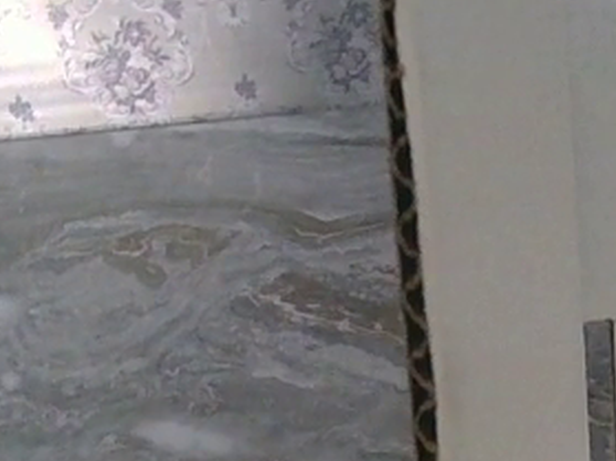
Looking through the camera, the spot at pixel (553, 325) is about 4 inches away.
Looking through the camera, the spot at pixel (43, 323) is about 13 inches away.
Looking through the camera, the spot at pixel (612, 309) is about 4 inches away.
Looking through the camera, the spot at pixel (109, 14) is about 18 inches away.
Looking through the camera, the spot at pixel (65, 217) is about 16 inches away.
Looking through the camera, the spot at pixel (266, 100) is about 20 inches away.
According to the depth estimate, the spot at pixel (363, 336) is 12 inches from the camera.
